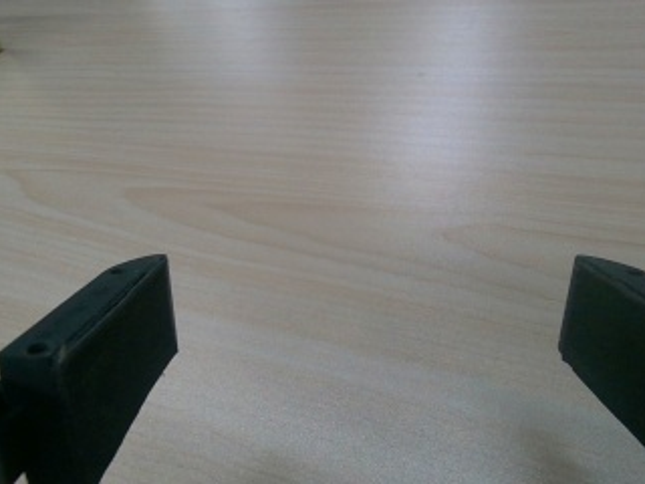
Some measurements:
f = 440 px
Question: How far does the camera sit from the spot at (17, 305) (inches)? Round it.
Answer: About 7 inches.

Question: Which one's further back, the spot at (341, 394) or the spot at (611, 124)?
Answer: The spot at (611, 124).

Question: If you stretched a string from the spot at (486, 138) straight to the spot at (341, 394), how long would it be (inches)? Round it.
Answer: About 5 inches.

